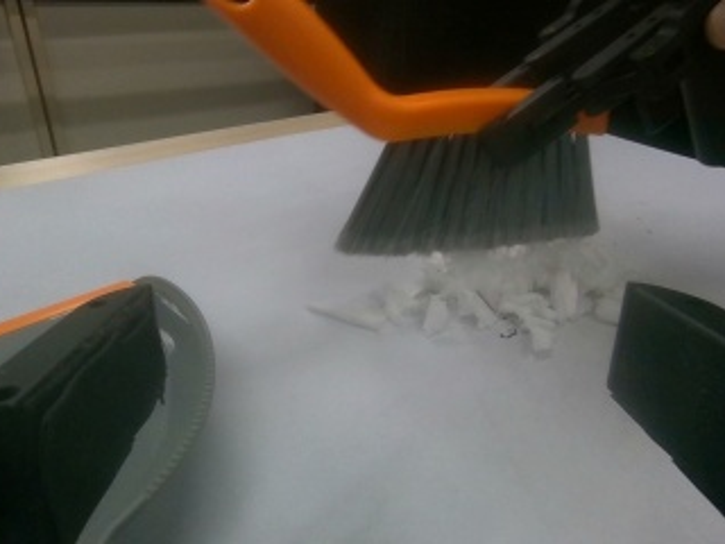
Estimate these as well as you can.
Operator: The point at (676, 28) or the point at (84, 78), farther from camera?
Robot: point at (84, 78)
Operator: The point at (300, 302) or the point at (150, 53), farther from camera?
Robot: point at (150, 53)
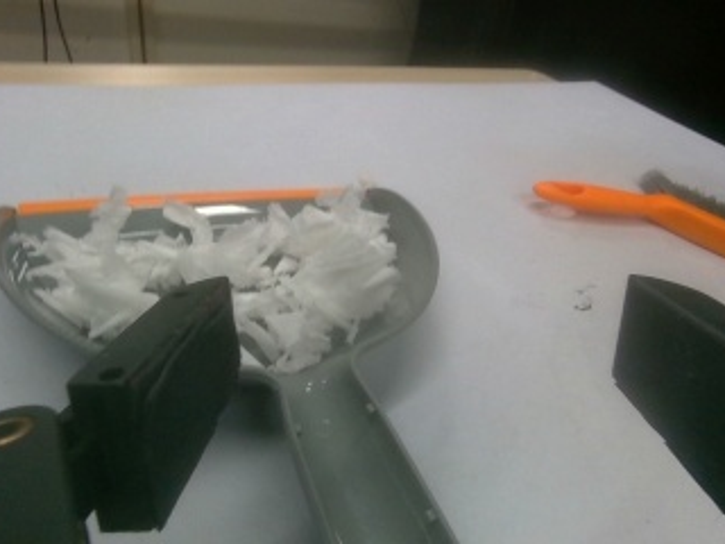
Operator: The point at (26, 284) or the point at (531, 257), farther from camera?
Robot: point at (531, 257)
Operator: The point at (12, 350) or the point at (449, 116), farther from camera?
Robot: point at (449, 116)
